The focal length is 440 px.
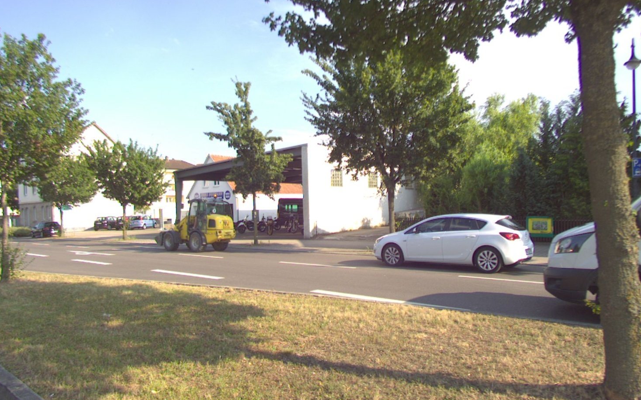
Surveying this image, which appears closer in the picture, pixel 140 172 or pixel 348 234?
pixel 348 234

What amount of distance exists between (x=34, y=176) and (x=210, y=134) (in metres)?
12.3

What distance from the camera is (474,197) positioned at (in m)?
24.2

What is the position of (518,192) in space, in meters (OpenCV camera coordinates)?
(8.26, -0.31, 18.38)

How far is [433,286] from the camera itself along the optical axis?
888 cm

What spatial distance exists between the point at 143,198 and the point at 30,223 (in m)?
30.8

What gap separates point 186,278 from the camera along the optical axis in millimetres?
10596

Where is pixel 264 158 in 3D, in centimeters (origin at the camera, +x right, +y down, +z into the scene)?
(-287, -209, 2242)

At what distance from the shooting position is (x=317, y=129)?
17.4 m

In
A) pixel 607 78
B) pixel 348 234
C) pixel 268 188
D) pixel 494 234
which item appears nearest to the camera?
pixel 607 78

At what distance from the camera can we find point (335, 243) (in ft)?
72.1

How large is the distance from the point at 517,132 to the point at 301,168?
1373 centimetres

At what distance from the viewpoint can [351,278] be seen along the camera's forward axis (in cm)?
994

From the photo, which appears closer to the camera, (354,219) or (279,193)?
(279,193)

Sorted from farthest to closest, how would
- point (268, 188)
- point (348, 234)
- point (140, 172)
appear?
point (140, 172) > point (348, 234) > point (268, 188)

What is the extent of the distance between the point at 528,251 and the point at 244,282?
6566mm

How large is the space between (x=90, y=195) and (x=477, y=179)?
32506 millimetres

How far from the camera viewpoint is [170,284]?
8812mm

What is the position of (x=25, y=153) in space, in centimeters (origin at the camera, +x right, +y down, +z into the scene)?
(-588, -90, 861)

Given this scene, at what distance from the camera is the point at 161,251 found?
2092 centimetres

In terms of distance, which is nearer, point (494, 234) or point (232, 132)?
point (494, 234)

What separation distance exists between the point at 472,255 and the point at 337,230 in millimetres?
15071

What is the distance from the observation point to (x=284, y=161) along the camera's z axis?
70.6 ft
